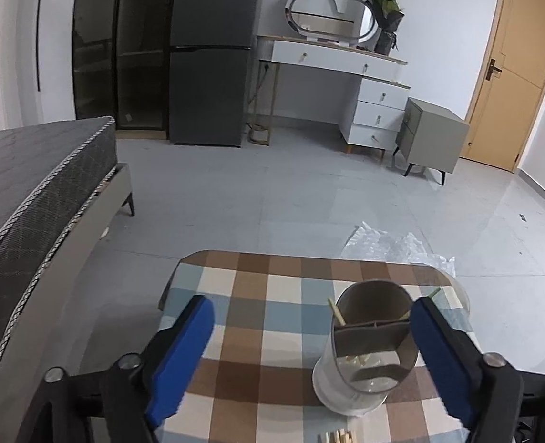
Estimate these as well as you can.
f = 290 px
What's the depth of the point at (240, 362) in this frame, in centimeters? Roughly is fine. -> 40 centimeters, roughly.
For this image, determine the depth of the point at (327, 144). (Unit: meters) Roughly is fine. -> Maybe 2.06 meters.
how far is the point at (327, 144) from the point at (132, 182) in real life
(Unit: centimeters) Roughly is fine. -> 135 centimeters
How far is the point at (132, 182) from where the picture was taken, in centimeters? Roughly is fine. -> About 141 centimeters.
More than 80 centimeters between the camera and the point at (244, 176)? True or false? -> true
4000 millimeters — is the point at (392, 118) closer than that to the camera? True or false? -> true
